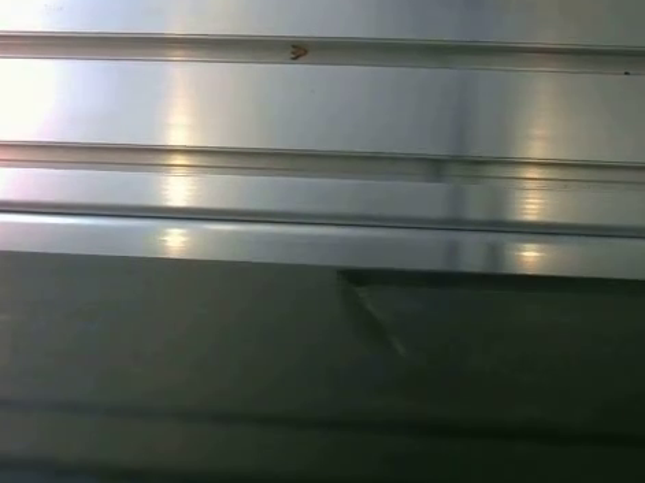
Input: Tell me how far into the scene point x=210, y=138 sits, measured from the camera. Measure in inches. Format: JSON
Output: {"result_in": 8.2}
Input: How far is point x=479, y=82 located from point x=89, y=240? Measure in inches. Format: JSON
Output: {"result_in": 6.5}
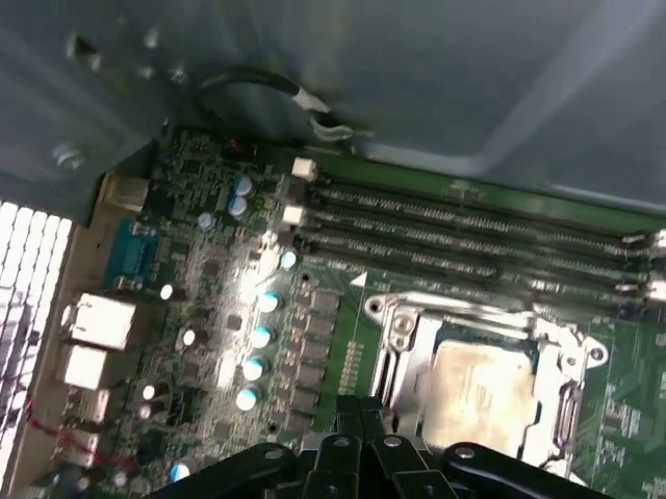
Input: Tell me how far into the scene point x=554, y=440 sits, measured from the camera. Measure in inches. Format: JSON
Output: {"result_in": 6.4}
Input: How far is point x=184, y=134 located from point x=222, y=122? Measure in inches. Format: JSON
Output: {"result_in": 1.3}
